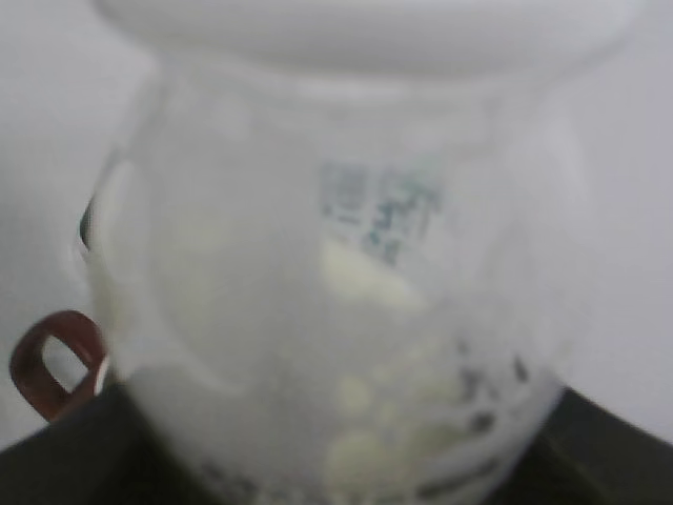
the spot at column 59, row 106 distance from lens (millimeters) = 380
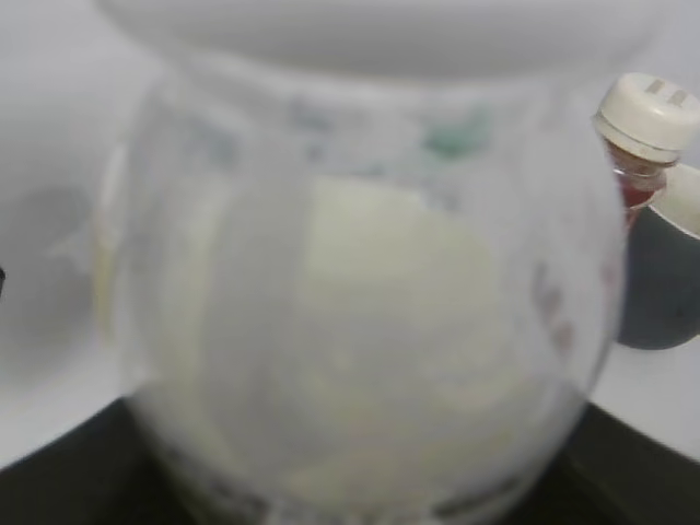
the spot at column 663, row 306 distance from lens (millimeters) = 281
